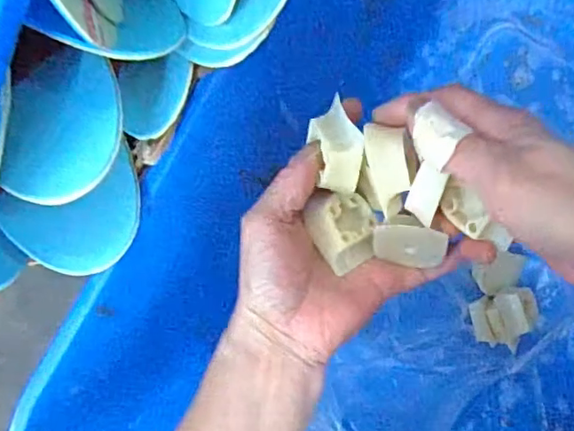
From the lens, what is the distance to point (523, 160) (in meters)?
0.21

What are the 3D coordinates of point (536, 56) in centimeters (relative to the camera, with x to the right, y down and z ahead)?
(19.1, -12.2, 41.2)

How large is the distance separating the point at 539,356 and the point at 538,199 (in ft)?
0.87

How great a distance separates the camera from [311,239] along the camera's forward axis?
0.31 metres

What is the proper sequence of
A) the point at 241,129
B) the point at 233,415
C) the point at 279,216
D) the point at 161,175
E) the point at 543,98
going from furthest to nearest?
the point at 543,98
the point at 241,129
the point at 161,175
the point at 279,216
the point at 233,415

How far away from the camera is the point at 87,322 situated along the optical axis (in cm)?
33.3

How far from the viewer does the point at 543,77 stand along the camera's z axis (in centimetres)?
41.0

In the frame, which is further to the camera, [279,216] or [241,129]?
[241,129]

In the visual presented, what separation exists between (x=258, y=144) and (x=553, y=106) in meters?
0.23

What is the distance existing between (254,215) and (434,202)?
90mm

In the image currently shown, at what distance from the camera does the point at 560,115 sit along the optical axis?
411 mm

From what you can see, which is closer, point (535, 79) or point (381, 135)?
point (381, 135)

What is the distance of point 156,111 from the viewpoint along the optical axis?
1.002 feet

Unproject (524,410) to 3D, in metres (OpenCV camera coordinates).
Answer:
(0.197, 0.162, 0.425)

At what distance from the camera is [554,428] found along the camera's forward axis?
0.42 m

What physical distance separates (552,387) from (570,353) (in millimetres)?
34

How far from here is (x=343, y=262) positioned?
30.6 centimetres

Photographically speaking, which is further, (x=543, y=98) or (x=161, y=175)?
(x=543, y=98)

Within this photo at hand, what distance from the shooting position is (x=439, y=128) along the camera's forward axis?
0.23 meters

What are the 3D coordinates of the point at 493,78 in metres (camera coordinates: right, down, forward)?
(0.162, -0.107, 0.422)

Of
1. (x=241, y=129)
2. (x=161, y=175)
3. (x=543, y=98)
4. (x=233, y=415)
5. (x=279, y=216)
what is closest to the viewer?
(x=233, y=415)

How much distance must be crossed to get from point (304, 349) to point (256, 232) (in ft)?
0.21

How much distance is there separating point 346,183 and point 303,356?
3.56 inches
